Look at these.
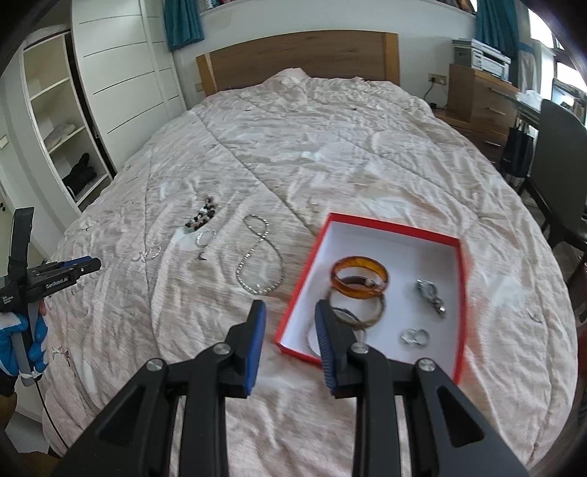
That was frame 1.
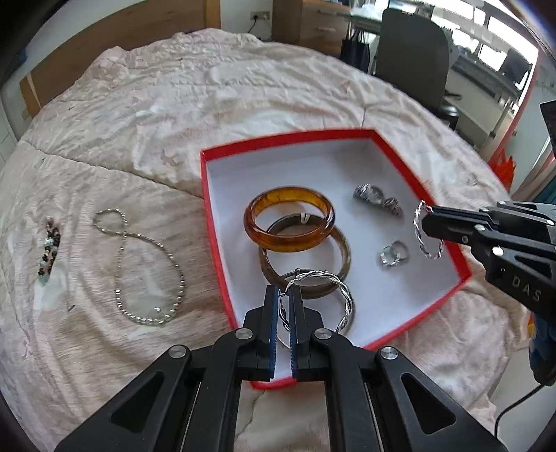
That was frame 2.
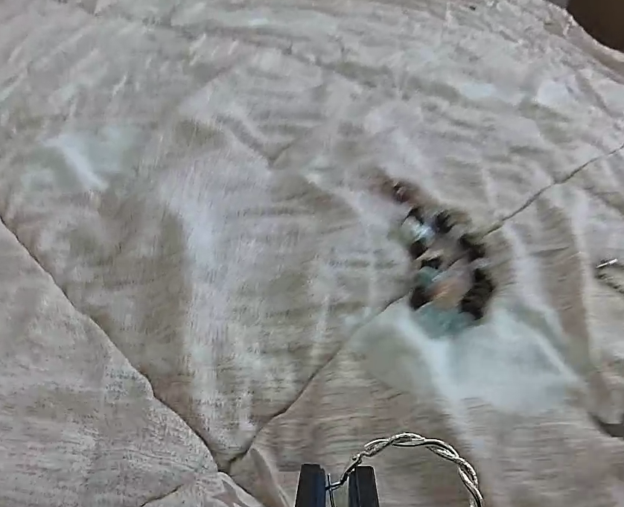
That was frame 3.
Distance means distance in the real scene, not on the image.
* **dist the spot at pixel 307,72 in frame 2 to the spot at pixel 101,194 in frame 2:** 48cm
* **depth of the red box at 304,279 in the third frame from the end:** 27cm
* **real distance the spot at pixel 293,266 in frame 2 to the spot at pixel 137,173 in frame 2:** 21cm
